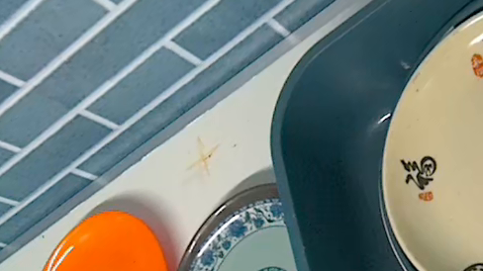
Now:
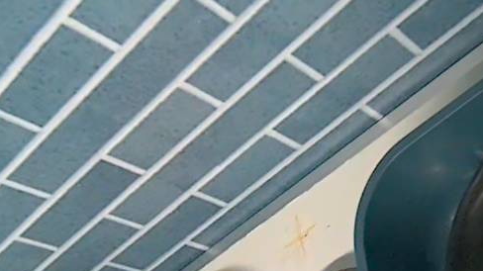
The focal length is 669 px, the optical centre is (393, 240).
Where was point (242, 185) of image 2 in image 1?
[136, 105]
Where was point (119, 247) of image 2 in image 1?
out of view
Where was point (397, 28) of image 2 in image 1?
out of view
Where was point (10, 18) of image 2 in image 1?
out of view
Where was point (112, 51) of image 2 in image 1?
out of view
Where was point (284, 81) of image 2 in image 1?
out of view
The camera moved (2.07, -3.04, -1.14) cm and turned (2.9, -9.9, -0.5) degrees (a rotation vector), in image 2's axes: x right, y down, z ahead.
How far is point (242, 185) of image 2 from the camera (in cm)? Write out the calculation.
Match in image 1: (136, 105)
Lens distortion: small, but non-square pixels can throw off triangulation
Depth by eye ≈ 57.5 cm
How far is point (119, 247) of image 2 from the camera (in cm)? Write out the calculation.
Match in image 1: out of view, so can't triangulate
Depth by eye ≈ 60.7 cm
